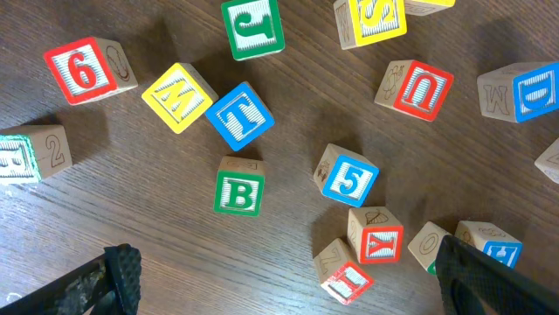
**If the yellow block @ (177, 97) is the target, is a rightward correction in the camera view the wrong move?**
Yes

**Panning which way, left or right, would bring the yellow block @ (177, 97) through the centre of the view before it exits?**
Left

